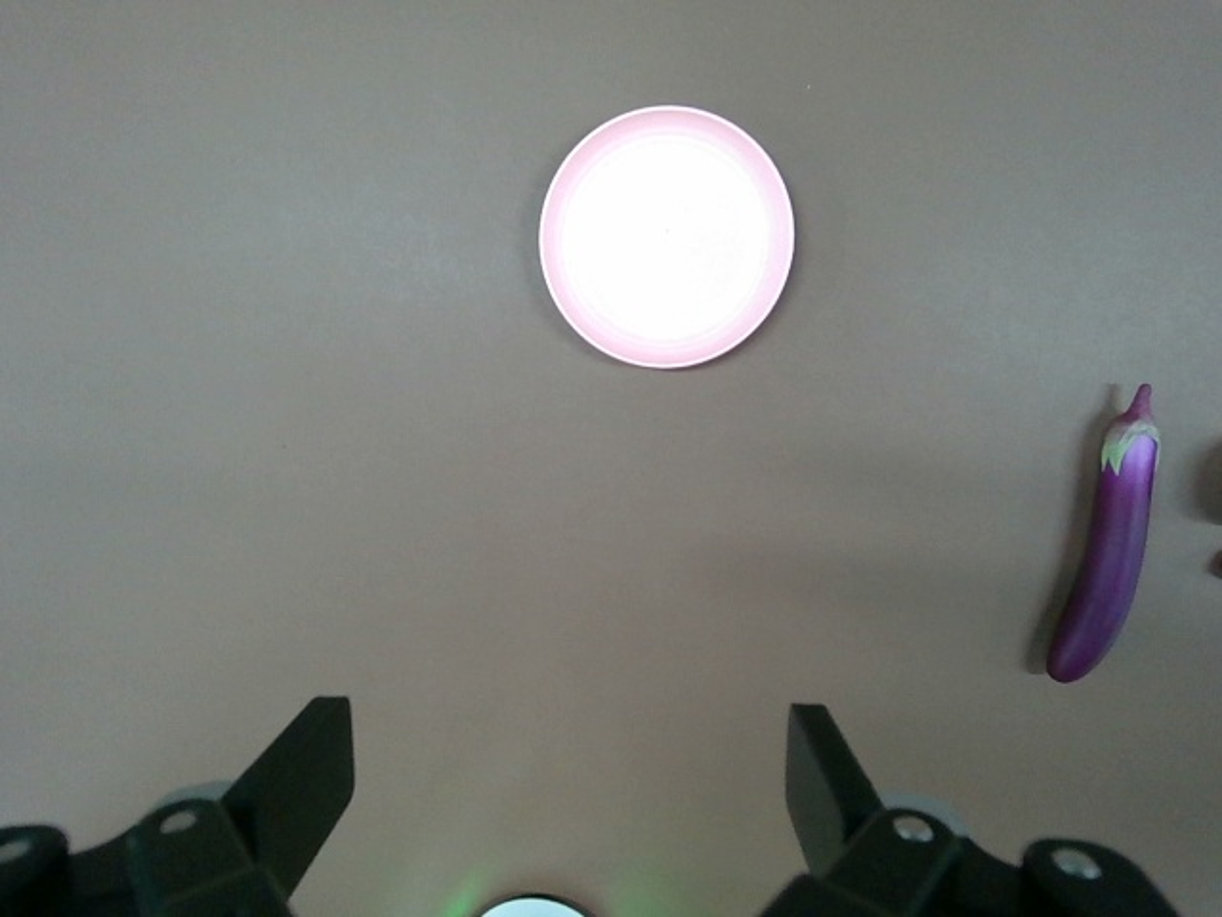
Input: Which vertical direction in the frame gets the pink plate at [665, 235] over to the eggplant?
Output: Down.
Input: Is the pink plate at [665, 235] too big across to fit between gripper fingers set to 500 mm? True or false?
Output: False.
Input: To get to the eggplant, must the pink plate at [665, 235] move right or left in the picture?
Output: Right.
